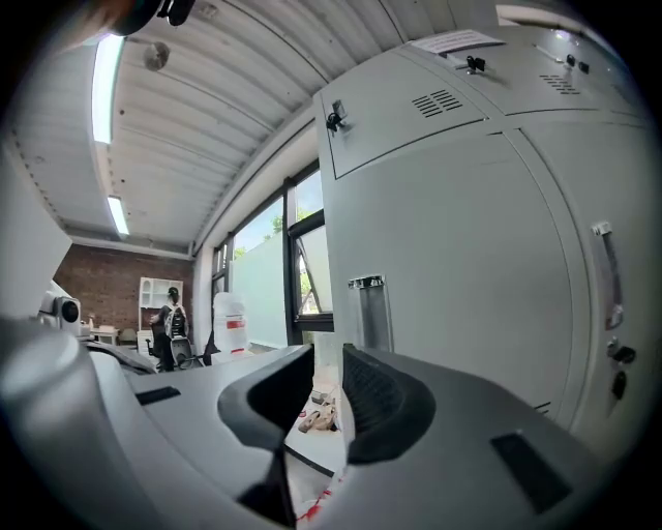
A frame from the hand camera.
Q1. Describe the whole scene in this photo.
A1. A wide-angle view past the two jaws of a gripper shows a room with a pale ridged ceiling and lit overhead lights. Large grey cabinets with keys in their locks fill the right side, next to dark-framed windows. In the background, a person is near a white shelf and a brick wall.

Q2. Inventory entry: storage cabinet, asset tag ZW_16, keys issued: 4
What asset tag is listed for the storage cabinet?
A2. The storage cabinet's asset tag is ZW_16.

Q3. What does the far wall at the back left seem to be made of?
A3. Brick

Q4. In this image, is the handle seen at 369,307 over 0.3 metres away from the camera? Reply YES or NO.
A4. NO.

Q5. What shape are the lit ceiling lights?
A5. Long and narrow, like bars

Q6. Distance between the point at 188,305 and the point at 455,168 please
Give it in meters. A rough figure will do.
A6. 4.3 metres.

